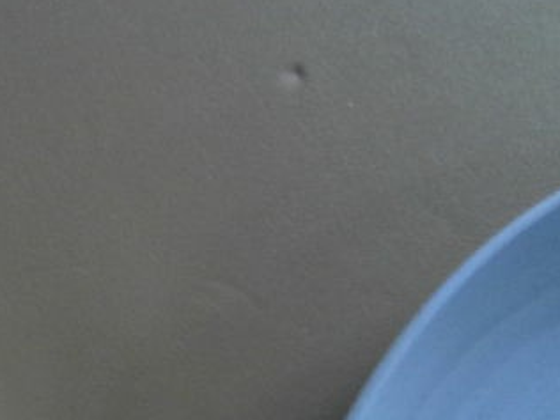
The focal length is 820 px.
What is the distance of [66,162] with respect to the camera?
165 mm

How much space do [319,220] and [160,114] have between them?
40mm

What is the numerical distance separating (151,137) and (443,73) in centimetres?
6.8

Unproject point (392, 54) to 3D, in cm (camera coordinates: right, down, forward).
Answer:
(2.5, -3.4, 19.0)

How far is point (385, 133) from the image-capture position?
0.19 metres

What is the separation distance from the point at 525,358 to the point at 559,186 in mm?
42

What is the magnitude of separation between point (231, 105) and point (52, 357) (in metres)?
0.06

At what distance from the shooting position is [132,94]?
0.17 metres

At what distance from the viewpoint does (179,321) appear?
6.56 inches

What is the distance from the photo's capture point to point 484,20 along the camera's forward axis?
0.648 feet

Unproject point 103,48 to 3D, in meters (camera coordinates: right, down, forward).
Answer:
(-0.036, -0.033, 0.171)

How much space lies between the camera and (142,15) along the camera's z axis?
0.574ft

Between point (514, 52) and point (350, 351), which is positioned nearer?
point (350, 351)

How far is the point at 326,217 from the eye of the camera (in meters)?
0.18

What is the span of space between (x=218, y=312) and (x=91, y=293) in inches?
1.04

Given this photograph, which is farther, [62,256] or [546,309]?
[546,309]

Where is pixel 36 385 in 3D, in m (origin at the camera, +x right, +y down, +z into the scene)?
(-0.048, 0.034, 0.157)

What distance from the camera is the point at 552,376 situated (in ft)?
0.60

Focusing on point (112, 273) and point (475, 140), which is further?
point (475, 140)

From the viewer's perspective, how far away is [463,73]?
194 mm
